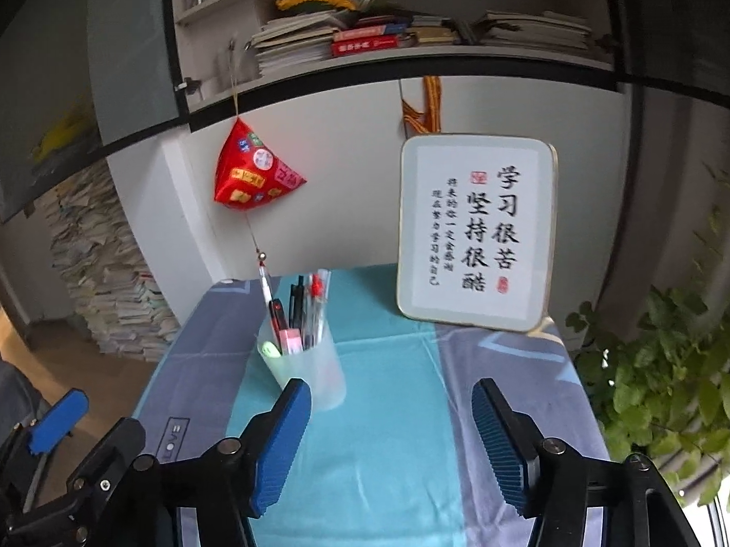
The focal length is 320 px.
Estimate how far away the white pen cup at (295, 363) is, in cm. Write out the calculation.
Real size ≈ 6.7 cm
Edge pixels: (270, 371), (337, 352)
Size in pixels = √((337 - 270)² + (371 - 352)²) = 70 px
Depth = focal length · real size / size in pixels = 320 · 6.7 / 70 = 30.6 cm
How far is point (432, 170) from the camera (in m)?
0.37
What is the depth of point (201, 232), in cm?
69.5
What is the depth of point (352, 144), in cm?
59.7
